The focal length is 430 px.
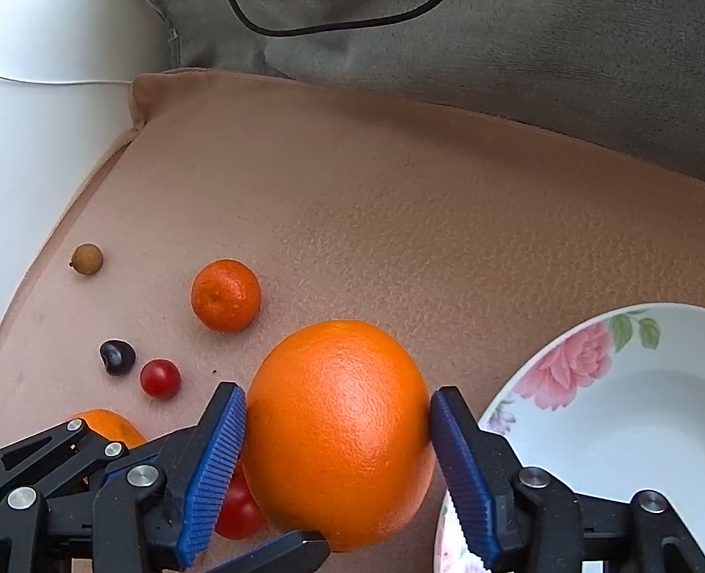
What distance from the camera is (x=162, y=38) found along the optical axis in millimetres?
365

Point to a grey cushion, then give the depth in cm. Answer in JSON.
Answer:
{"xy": [604, 24], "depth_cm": 12.7}

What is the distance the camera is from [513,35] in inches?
6.32

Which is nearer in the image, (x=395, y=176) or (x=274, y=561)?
(x=274, y=561)

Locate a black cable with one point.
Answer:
(334,27)

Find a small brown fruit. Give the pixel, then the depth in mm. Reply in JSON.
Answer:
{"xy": [85, 260], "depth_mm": 306}

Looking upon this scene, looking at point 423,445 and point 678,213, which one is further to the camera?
point 678,213

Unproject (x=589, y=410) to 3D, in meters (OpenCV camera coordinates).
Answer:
(0.101, 0.052, 0.155)

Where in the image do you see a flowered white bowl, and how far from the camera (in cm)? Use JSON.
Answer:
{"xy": [666, 438], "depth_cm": 14.2}

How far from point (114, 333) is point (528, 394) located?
0.902ft

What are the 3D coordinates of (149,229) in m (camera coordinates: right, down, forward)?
(-0.164, -0.046, 0.314)

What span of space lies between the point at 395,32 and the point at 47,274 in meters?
0.378

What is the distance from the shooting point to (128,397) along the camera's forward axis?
249 millimetres

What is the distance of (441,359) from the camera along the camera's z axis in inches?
7.87

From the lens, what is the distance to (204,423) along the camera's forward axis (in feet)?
0.311

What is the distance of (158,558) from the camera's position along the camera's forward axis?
60mm

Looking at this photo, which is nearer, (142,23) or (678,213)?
(678,213)

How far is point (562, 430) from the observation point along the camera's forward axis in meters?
0.156

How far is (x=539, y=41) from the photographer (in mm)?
154

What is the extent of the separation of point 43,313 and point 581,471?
427 mm

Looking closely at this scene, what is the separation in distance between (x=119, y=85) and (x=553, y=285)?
427mm
